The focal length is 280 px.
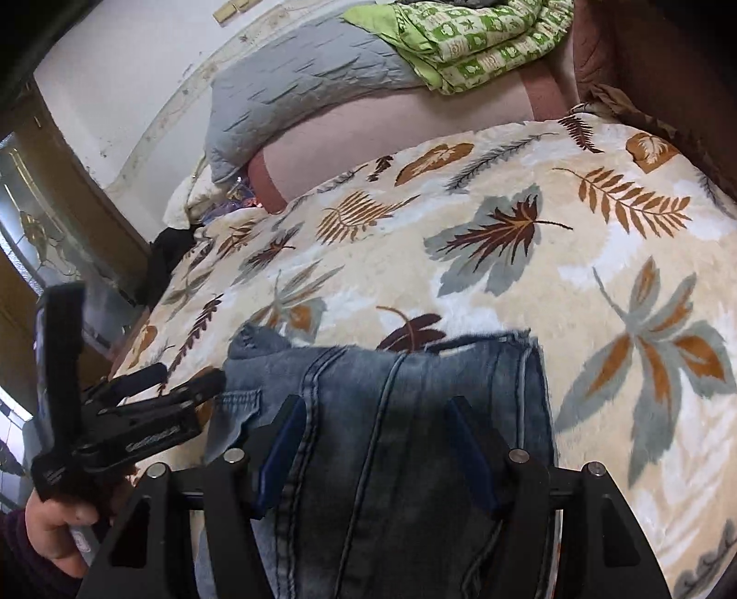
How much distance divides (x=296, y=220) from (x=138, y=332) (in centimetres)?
61.7

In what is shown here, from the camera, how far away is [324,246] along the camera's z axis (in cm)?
37.5

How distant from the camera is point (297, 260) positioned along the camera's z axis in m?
0.39

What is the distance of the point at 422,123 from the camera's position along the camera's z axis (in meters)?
0.46

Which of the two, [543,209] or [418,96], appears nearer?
[543,209]

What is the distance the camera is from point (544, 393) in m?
0.12

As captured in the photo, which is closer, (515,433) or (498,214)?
(515,433)

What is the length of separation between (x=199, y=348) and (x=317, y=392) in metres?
0.33

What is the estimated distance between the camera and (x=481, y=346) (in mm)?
132

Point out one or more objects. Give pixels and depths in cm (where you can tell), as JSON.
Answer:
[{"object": "leaf-patterned blanket", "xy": [552, 300], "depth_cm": 17.7}, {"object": "glass-fronted door", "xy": [27, 221]}]

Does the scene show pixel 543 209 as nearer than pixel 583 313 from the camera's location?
No

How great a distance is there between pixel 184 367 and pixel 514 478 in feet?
1.46

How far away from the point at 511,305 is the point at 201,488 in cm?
21.3

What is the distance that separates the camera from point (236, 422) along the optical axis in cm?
16.8

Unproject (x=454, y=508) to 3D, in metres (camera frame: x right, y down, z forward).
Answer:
(0.034, 0.077, 0.097)

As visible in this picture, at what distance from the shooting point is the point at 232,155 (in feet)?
1.87

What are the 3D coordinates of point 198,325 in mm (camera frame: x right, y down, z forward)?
(-304, 1, 423)

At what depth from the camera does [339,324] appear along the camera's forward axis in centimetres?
26.9
